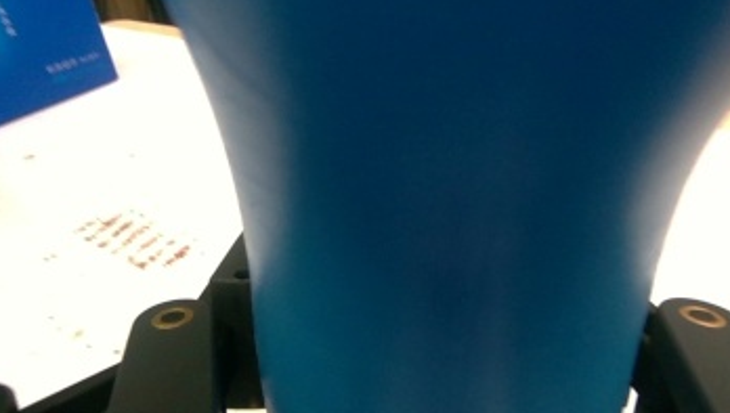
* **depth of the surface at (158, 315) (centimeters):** 7.7
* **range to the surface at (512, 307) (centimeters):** 5.4
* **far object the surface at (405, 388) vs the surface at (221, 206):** surface at (221, 206)
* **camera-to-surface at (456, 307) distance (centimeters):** 5.4
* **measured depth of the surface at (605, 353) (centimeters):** 6.2
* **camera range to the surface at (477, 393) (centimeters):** 6.0
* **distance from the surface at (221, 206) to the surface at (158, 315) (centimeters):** 23.2
